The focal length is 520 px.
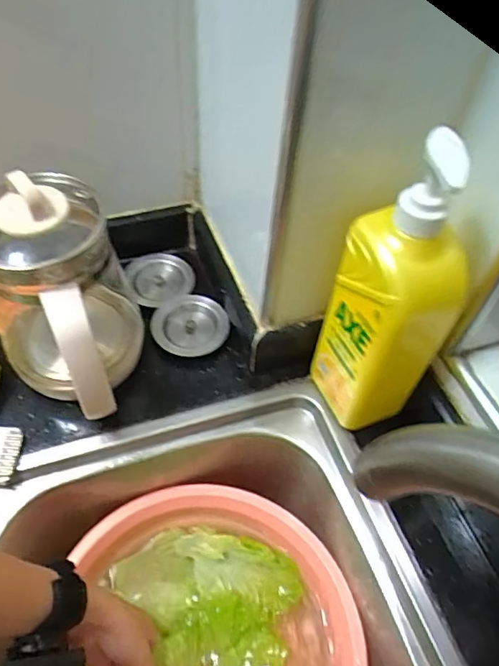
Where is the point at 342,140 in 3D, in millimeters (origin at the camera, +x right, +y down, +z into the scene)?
(76, -158, 436)

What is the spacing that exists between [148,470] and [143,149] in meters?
0.364

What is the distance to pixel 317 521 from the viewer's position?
549 mm

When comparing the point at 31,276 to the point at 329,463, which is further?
the point at 329,463

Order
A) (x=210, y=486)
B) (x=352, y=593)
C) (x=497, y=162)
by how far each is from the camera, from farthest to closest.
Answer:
1. (x=210, y=486)
2. (x=352, y=593)
3. (x=497, y=162)

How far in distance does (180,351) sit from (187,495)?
0.162 meters

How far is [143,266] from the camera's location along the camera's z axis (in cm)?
63.0

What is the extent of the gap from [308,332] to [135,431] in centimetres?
20.1

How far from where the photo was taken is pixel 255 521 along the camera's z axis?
22.52 inches

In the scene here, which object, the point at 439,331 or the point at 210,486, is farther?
the point at 210,486

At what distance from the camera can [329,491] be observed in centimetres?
53.1

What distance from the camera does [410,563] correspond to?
45.9 cm

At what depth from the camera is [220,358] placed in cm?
56.6

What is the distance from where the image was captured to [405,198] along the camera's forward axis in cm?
36.8

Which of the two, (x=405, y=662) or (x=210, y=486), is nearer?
(x=405, y=662)

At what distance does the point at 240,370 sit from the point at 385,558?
23.1 centimetres

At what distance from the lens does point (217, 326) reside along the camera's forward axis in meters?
0.580

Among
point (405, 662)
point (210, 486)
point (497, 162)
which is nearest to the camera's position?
point (497, 162)

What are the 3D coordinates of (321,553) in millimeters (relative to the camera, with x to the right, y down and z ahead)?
(77, 237, 548)

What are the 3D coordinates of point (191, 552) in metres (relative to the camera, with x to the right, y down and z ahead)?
(-0.066, 0.251, 0.576)

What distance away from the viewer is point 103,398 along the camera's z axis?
45.6cm

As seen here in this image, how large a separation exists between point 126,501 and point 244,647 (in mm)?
196

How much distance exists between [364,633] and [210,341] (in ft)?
1.084
